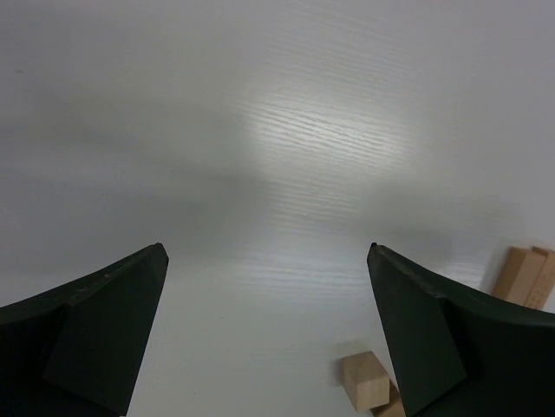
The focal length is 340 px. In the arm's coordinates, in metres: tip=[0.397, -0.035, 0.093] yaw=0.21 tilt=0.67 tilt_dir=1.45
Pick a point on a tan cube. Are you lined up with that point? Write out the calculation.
Tan cube: at (364, 380)
Where the gripper would land if lowered straight down: (239, 207)
Offset right in the image ≈ 0.091 m
Offset up in the image ≈ -0.144 m
Image right, in the arm's axes = (cos(yaw), sin(yaw)) = (cos(0.21), sin(0.21)) = (0.978, 0.208)
Image up, in the arm's axes = (-sin(yaw), cos(yaw)) = (-0.208, 0.978)
Move = offset right × image right + offset up × image up = 0.091 × (0.978, 0.208) + (-0.144) × (-0.208, 0.978) = (0.119, -0.122) m
Target = tip + move = (0.397, -0.035) + (0.119, -0.122) = (0.516, -0.157) m
Length of the move = √(0.119² + (-0.122)²) = 0.170 m
Lined up (within 0.02 m)? 0.170 ≥ 0.02, so no
